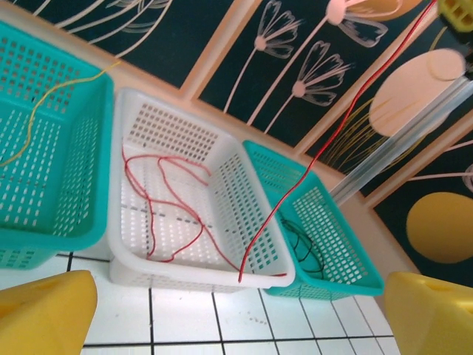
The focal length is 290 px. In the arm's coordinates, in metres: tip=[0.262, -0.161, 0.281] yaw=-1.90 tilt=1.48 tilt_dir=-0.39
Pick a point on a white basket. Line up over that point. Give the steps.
White basket: at (199, 270)
Going straight down, the gripper lands: below the picture
Gap right in the picture: about 0.069 m
Gap up in the picture: about 0.150 m
Picture right, in the arm's axes = (cos(yaw), sin(yaw)) = (cos(-1.90), sin(-1.90)) = (-0.323, -0.946)
Picture up, in the arm's axes = (-sin(yaw), cos(yaw)) = (0.946, -0.323)
Move = gap right * picture right + gap up * picture up = 0.069 * (-0.323, -0.946) + 0.150 * (0.946, -0.323) = (0.120, -0.114) m
New position = tip + move = (0.262, -0.161) + (0.120, -0.114) = (0.382, -0.275) m
Distance to move = sqrt(0.120^2 + (-0.114)^2) = 0.166 m
Lined up before moving (within 0.02 m)? 0.166 >= 0.02, so no
